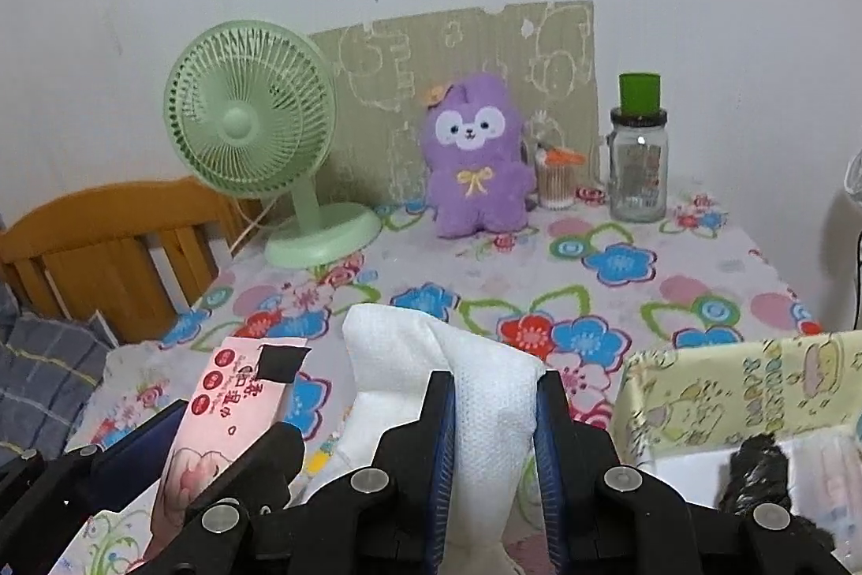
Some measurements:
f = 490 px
To guard the green lid against a sideways collision with the green fan, on which side of the green lid should a bumper go, left or right? Left
Suppose each object is pasted where the other one was. Is the green lid now to the left or right of the green fan? Left
